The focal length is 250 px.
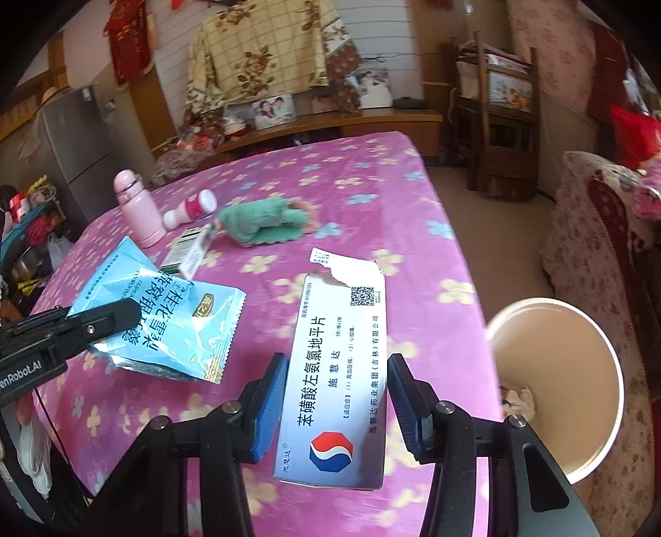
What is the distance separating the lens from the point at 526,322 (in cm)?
29.9

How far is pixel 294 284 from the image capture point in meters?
0.26

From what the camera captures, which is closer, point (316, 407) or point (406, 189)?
point (316, 407)

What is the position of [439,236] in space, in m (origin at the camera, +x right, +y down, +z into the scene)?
(0.123, -0.065, 0.277)

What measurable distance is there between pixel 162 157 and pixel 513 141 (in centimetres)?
212.5

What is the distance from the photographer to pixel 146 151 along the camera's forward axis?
1439 millimetres

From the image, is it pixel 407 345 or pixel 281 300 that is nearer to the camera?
pixel 407 345

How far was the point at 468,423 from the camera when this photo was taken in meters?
0.07

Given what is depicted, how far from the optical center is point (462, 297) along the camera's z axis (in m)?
0.21

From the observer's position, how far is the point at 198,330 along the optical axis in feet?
0.50

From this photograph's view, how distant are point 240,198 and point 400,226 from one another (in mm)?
327

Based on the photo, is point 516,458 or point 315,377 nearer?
point 516,458

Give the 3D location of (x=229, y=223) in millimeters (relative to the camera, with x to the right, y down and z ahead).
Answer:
(-135, -87, 297)

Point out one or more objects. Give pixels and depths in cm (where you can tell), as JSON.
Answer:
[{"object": "torn-open white medicine box", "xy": [343, 363], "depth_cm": 10.9}, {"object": "round beige bin", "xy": [553, 388]}]

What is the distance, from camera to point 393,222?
308mm

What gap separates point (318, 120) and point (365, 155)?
3.132 ft

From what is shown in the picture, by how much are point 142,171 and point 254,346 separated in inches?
94.86

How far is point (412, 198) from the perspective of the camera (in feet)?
1.13
